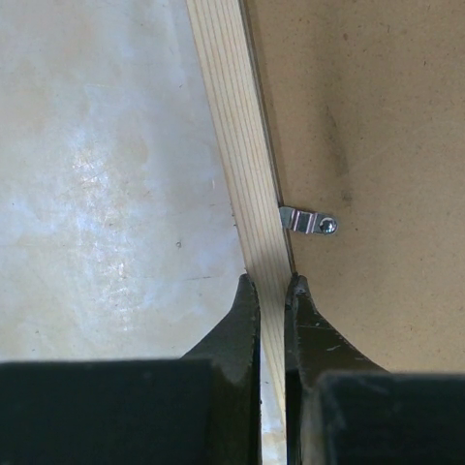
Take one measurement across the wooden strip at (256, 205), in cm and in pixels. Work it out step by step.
Real size: about 1.4 cm
Edges: (233, 211), (276, 201)
Apparent size = sqrt((276 - 233)^2 + (211 - 201)^2) = 44 px
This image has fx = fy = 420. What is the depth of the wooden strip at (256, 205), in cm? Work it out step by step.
Depth = focal length * real size / apparent size = 420 * 1.4 / 44 = 13.4 cm
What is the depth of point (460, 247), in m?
0.16
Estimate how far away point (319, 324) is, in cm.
9.9
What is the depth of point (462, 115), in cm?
14.0
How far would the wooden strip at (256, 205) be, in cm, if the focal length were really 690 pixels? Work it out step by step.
Depth = focal length * real size / apparent size = 690 * 1.4 / 44 = 22.0 cm
